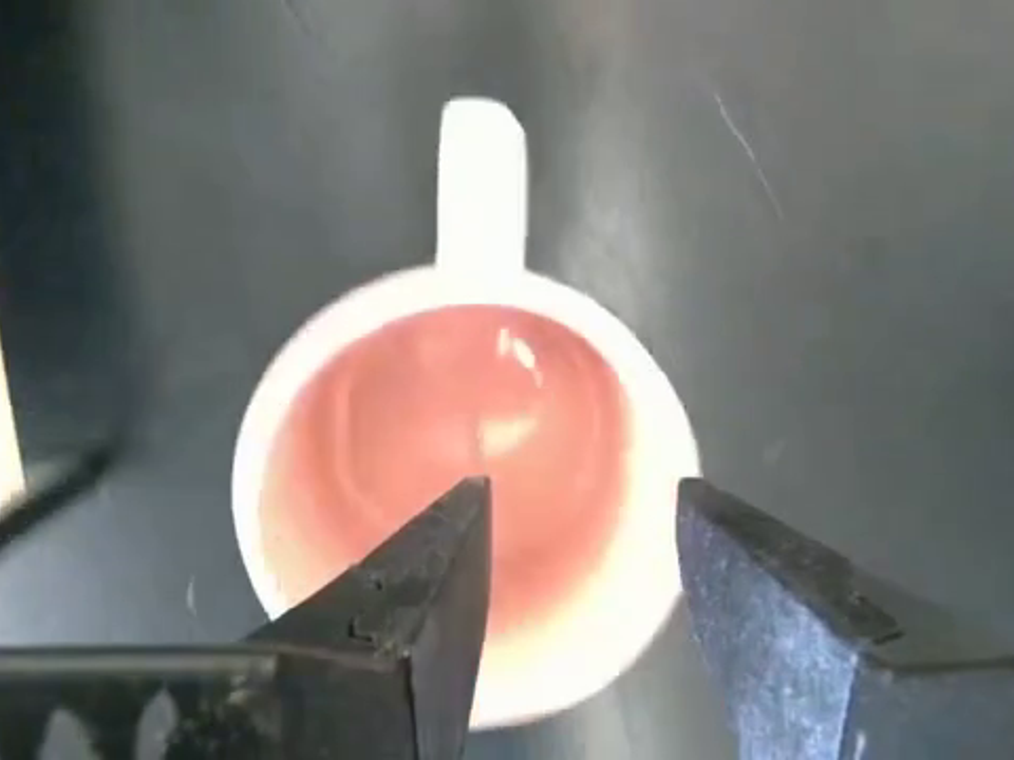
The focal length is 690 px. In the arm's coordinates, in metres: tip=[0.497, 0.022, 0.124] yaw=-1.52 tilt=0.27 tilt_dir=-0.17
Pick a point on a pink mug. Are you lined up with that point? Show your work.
Pink mug: pixel (455, 402)
Where the gripper would land: (534, 417)
Offset right in the image ≈ -0.026 m
Offset up in the image ≈ 0.004 m
Image right, in the arm's axes = (cos(yaw), sin(yaw)) = (cos(-1.52), sin(-1.52)) = (0.051, -0.999)
Image up, in the arm's axes = (-sin(yaw), cos(yaw)) = (0.999, 0.051)
Move = offset right × image right + offset up × image up = -0.026 × (0.051, -0.999) + 0.004 × (0.999, 0.051) = (0.003, 0.026) m
New position = tip + move = (0.497, 0.022) + (0.003, 0.026) = (0.500, 0.048) m
Distance to move = √(0.003² + 0.026²) = 0.026 m
Lined up (within 0.02 m)? 0.026 ≥ 0.02, so no
